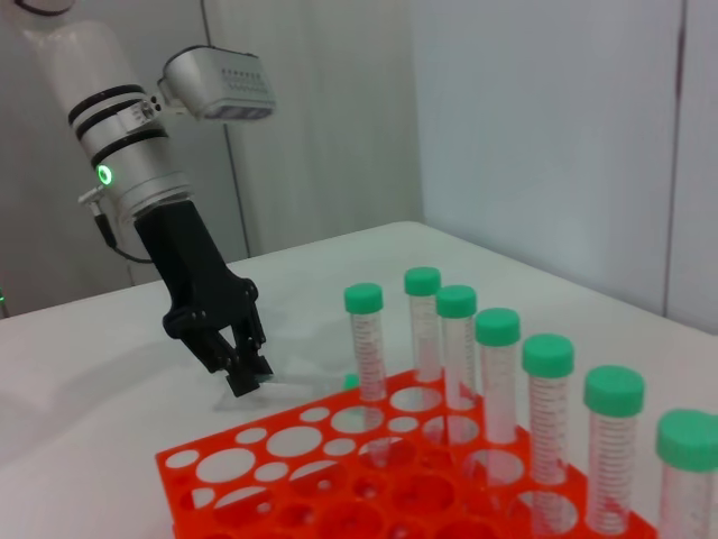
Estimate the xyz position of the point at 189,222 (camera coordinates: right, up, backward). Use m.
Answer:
(-0.123, 0.034, -0.471)

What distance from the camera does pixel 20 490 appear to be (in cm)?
43.7

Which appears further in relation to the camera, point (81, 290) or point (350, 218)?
point (81, 290)

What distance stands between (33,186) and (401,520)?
1545 mm

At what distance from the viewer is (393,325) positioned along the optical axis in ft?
2.048

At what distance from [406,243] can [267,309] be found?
0.239 metres

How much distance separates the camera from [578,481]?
314 mm

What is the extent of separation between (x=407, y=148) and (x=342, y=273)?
366 millimetres

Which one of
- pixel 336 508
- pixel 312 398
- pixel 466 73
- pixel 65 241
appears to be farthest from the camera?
pixel 65 241

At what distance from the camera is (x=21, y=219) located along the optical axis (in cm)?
164.4

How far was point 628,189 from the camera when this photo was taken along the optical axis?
1.935ft

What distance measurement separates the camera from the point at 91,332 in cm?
66.9

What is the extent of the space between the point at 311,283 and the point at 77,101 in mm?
345

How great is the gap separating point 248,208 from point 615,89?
51.61 inches

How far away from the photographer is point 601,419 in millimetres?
261

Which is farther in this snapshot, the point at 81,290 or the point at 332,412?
the point at 81,290

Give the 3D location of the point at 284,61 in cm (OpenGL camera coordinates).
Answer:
(-16.3, 41.8, -135.3)

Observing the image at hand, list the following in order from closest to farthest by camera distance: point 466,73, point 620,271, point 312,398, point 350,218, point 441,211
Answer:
point 312,398
point 620,271
point 466,73
point 441,211
point 350,218

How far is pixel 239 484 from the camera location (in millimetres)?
354

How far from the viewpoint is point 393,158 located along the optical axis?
1.109 m

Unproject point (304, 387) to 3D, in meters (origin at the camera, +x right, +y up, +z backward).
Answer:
(-0.048, -0.091, -0.530)

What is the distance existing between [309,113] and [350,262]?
2.002 feet

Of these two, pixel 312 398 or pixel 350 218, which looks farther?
pixel 350 218
